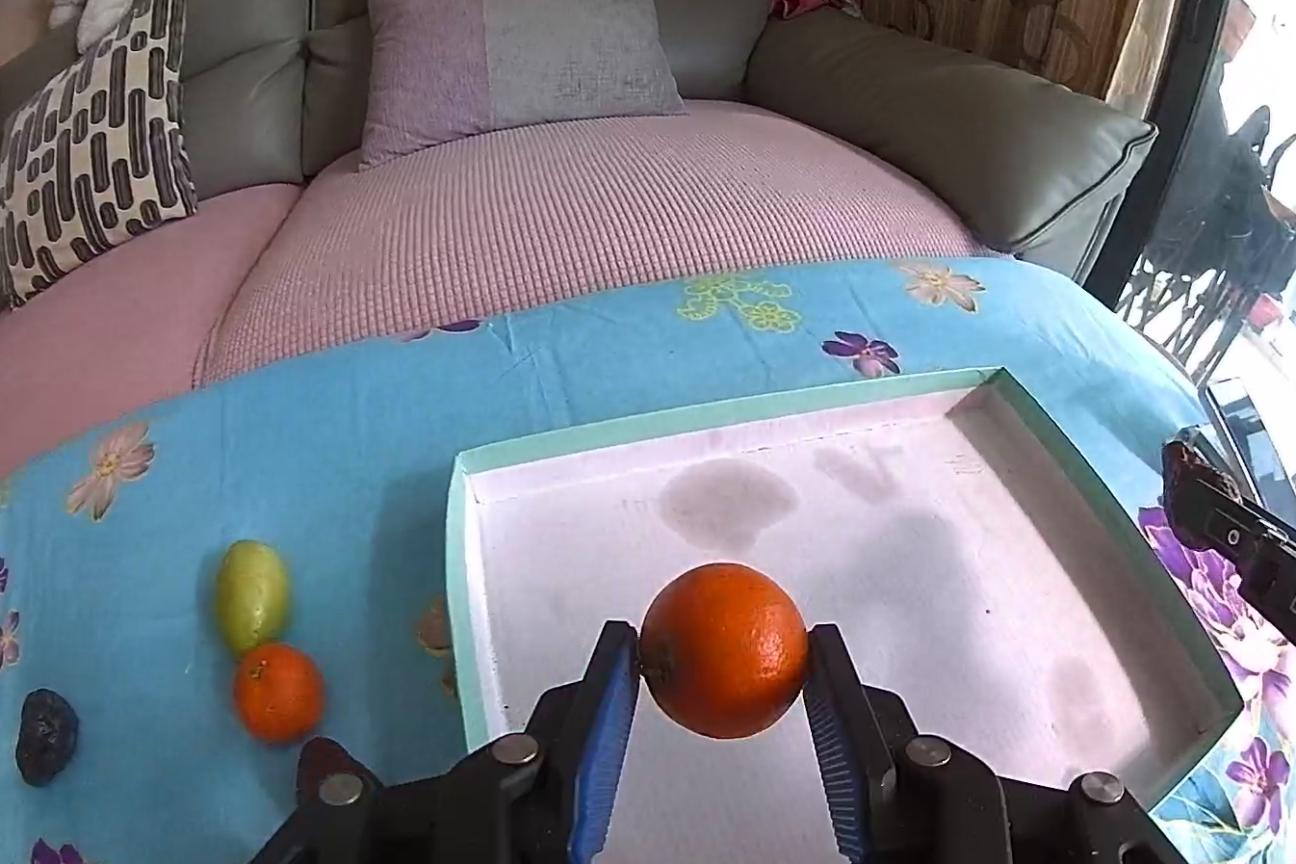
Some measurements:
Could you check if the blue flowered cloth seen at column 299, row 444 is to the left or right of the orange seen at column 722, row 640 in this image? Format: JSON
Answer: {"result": "left"}
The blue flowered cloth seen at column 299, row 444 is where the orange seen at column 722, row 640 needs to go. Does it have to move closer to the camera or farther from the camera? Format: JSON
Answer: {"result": "farther"}
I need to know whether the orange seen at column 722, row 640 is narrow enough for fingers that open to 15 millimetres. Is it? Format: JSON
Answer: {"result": false}
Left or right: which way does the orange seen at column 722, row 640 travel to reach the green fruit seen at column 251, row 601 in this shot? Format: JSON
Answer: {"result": "left"}
